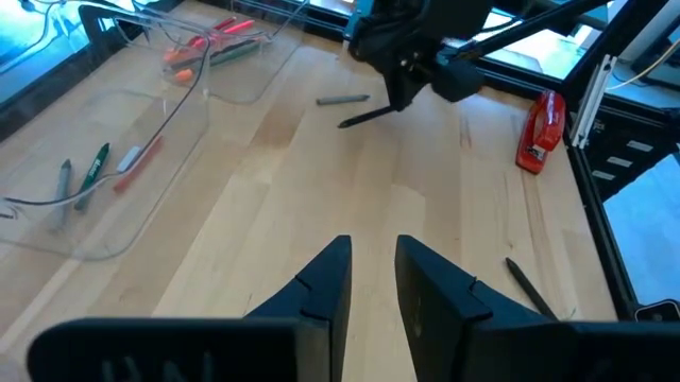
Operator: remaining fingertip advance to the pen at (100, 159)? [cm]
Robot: 27.3 cm
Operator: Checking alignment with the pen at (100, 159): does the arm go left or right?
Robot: Left
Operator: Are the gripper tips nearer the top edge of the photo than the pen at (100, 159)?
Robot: No
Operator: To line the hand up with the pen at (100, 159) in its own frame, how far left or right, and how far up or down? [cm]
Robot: Left 28.2 cm and down 3.8 cm
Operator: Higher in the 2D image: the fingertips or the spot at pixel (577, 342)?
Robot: The fingertips
